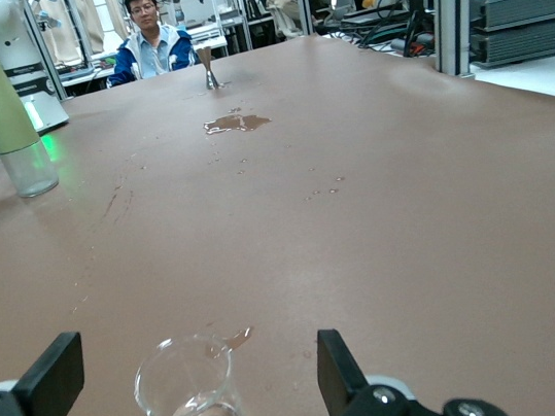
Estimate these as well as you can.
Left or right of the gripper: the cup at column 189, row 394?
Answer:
left
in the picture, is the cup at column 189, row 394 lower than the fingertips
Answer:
yes
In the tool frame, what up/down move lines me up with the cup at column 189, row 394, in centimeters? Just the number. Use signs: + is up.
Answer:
-8.1
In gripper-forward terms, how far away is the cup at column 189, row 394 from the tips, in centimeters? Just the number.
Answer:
8.1
